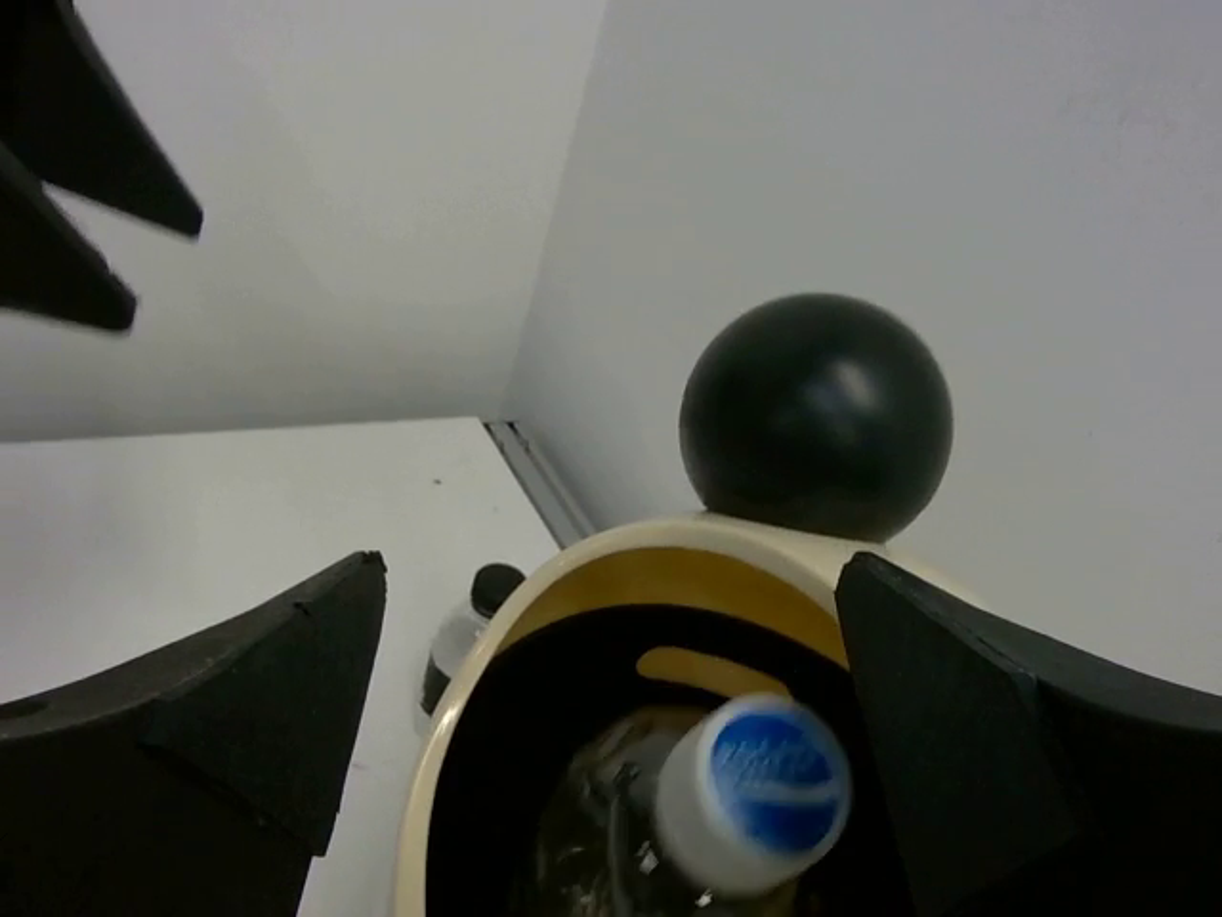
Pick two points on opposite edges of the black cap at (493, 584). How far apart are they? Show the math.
Real size: about 3.1 cm
Opposite edges: (473, 607), (510, 565)
Size in the image = sqrt((510 - 473)^2 + (607 - 565)^2) = 56 px
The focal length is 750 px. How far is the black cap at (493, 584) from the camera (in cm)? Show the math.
Distance = focal length * real size / size in the image = 750 * 3.1 / 56 = 41.5 cm
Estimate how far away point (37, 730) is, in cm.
6.6
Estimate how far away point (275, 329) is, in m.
0.728
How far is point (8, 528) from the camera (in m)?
0.508
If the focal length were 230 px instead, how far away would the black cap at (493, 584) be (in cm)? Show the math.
Distance = focal length * real size / size in the image = 230 * 3.1 / 56 = 12.7 cm
